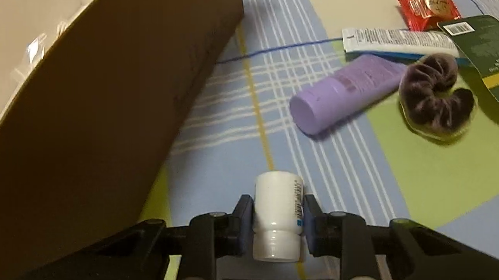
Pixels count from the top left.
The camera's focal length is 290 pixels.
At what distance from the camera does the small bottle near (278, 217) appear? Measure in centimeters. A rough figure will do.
14 cm

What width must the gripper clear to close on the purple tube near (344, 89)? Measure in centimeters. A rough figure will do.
3 cm

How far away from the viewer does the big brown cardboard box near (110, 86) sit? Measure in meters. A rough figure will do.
0.12 m

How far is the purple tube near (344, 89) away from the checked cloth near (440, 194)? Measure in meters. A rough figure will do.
0.10 m

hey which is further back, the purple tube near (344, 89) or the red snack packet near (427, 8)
the red snack packet

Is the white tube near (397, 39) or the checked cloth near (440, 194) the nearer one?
the checked cloth

